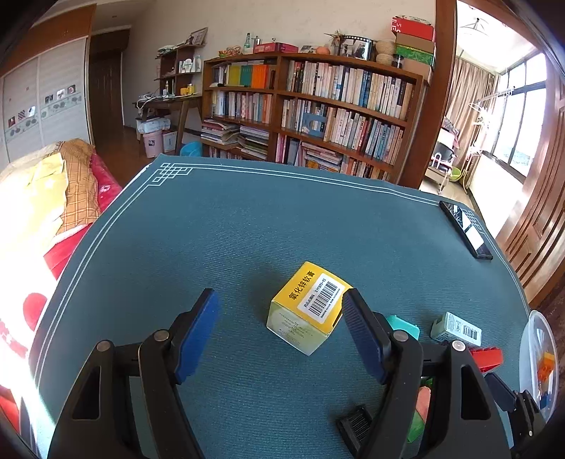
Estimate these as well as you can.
Input: What's the camera's distance to the bench at (247, 226)?
(A) 6.9 inches (B) 10.3 inches
Output: B
Input: If I'm looking through this camera, how far away is the yellow carton at (309, 311)?
(A) 16.6 inches (B) 11.2 inches (C) 7.6 inches (D) 5.1 inches
Output: D
Input: From the yellow carton at (309, 311), how far is the bench at (247, 226)?
(A) 10.1 inches (B) 6.1 inches (C) 16.5 inches
Output: B
